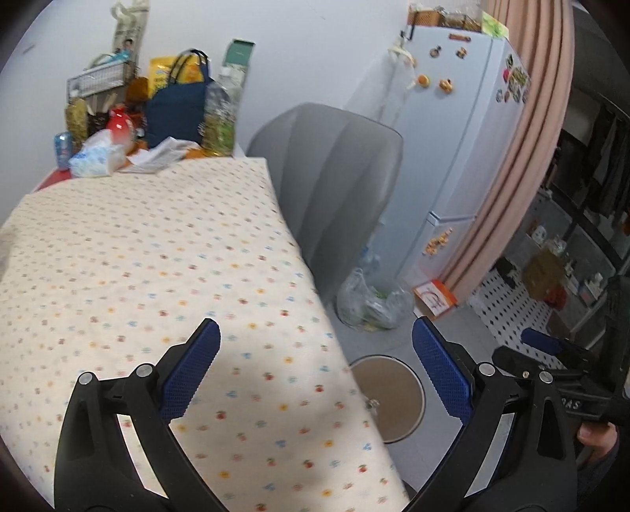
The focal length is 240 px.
the bin @ <394, 390> z distance from camera:
600 millimetres
the fridge @ <453, 138> to point <169, 191> depth separation:
385 millimetres
depth at the dotted cloth @ <138, 256>:
253 millimetres
depth of point <376, 238>:
1273 millimetres
